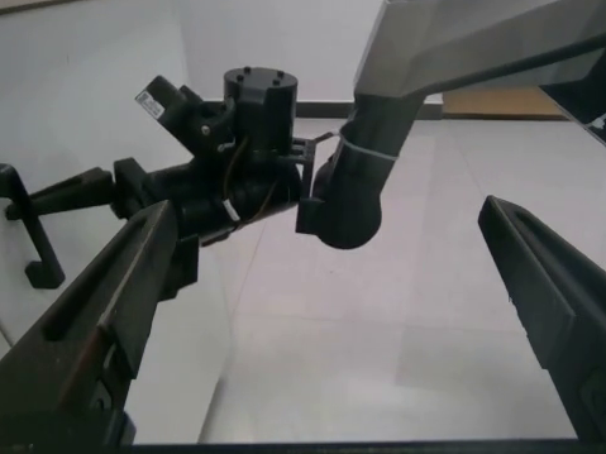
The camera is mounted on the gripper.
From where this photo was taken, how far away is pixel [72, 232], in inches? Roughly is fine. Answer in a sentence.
Pixel [72, 232] lies at roughly 15 in from the camera.
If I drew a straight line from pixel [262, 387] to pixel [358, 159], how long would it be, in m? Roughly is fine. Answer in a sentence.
The segment joining pixel [262, 387] and pixel [358, 159] has a length of 0.73 m.
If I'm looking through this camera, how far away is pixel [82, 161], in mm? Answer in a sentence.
The z-distance from the camera to pixel [82, 161] is 399 mm.
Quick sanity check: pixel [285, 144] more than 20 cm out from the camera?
yes
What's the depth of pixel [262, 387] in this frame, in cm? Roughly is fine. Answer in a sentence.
The z-distance from the camera to pixel [262, 387] is 90 cm.
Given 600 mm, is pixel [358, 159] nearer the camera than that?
yes
